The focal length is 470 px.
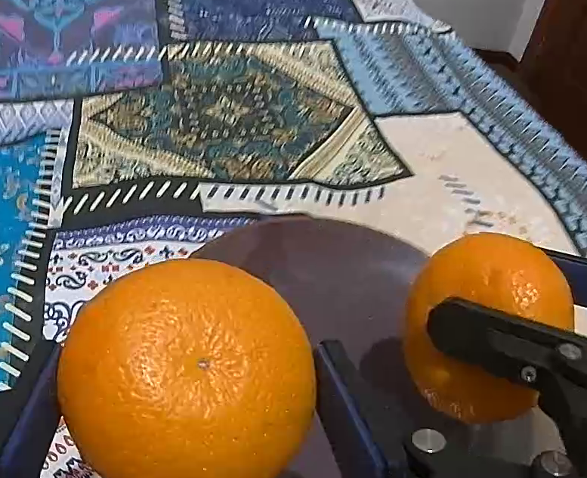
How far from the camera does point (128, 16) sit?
38.0cm

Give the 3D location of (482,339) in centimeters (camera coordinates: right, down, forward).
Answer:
(5.8, 3.0, 13.0)

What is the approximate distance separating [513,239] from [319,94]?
0.269 meters

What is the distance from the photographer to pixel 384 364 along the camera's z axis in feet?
0.733

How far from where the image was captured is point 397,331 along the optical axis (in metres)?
0.238

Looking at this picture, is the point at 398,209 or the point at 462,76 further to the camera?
the point at 462,76

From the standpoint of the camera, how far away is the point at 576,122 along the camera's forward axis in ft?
5.738

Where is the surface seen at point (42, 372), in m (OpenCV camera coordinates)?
(-0.053, 0.030, 0.088)

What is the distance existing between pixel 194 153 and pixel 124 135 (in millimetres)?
57

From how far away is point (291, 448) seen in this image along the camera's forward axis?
0.324 feet

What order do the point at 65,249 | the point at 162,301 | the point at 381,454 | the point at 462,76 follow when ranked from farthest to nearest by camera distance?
the point at 462,76, the point at 65,249, the point at 162,301, the point at 381,454

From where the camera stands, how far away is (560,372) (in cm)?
10.6

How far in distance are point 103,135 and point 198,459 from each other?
0.280 m

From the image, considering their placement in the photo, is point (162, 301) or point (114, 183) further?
point (114, 183)

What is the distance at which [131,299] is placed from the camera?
0.097 m

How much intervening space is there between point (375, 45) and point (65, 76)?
0.306 metres

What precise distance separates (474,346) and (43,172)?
0.270 metres

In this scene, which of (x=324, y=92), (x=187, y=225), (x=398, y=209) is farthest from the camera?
(x=324, y=92)

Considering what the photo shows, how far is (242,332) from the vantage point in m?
0.100

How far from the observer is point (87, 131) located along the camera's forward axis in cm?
30.7

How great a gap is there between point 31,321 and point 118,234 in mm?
70

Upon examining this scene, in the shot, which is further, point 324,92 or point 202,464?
point 324,92

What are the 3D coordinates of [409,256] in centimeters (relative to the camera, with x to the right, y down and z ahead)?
(6.8, 1.0, 26.6)
